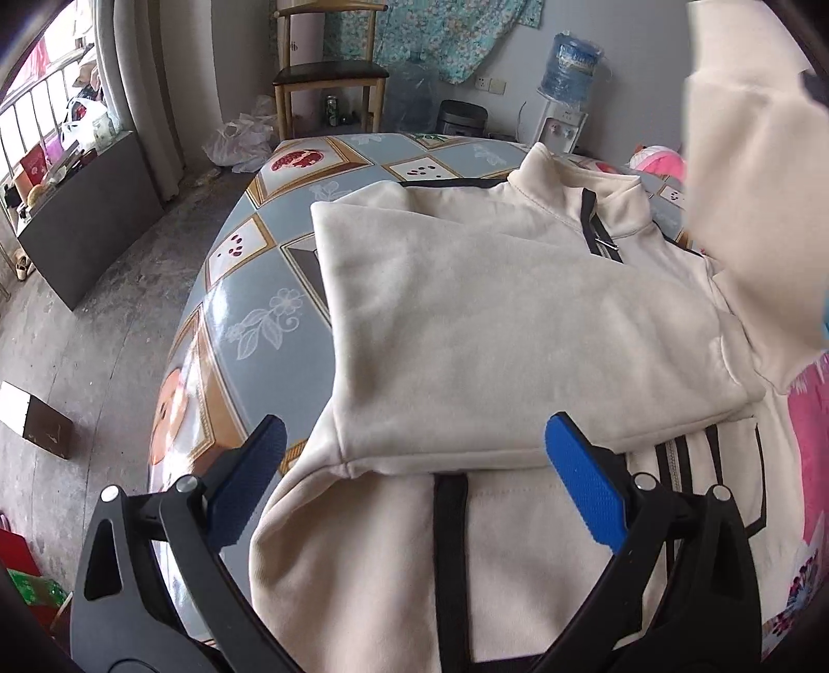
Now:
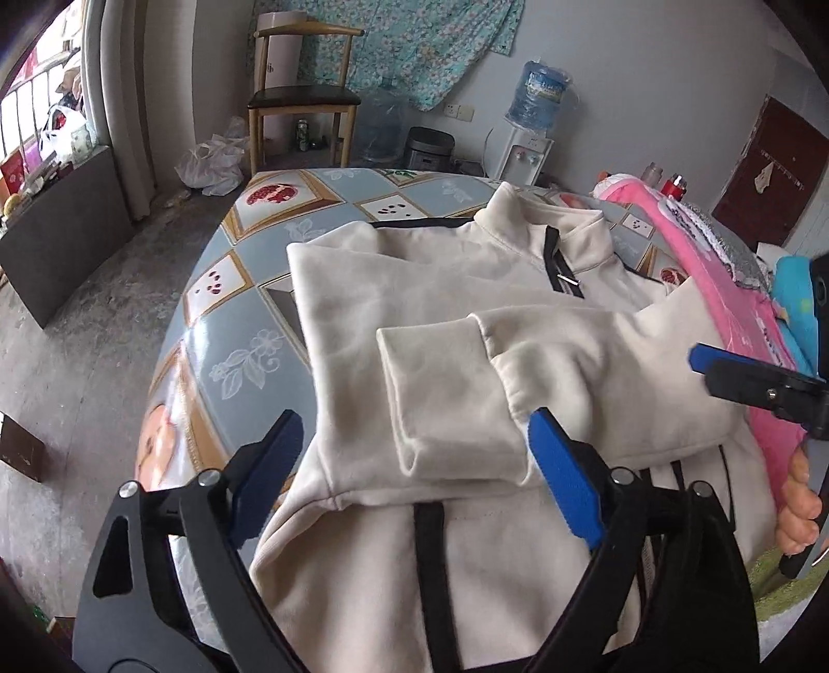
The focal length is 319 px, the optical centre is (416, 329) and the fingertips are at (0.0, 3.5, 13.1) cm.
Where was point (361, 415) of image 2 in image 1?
[380, 377]
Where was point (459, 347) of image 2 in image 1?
[490, 309]
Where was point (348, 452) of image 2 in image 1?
[363, 416]
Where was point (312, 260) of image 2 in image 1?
[336, 218]
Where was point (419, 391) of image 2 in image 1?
[444, 354]
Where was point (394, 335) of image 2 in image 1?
[420, 293]
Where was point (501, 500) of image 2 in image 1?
[531, 474]
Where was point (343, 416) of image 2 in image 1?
[361, 378]
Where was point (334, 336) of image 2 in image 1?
[357, 294]
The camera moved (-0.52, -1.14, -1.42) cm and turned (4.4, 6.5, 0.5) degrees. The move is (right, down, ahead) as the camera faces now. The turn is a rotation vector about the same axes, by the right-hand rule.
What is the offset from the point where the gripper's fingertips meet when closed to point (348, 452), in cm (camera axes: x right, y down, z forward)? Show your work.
Match in image 1: (363, 416)
Lens distortion: too large to triangulate
Depth by eye ≈ 15.1 cm
Right of the camera ≈ -3.5 cm
Down from the camera ≈ 6.3 cm
Offset = (right, down, depth) - fingertips = (-3.5, 6.3, 15.1) - (0.0, 3.5, 13.1) = (-3.5, 2.8, 2.0) cm
Would closing now pinch that exact spot? no
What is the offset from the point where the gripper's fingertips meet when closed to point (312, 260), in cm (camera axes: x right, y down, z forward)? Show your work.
Match in image 1: (336, 218)
Lens distortion: too large to triangulate
Depth by eye ≈ 23.2 cm
Right of the camera ≈ -8.0 cm
Down from the camera ≈ -5.3 cm
Offset = (right, down, depth) - fingertips = (-8.0, -5.3, 23.2) - (0.0, 3.5, 13.1) = (-8.0, -8.8, 10.1) cm
Would closing now pinch that exact spot? no
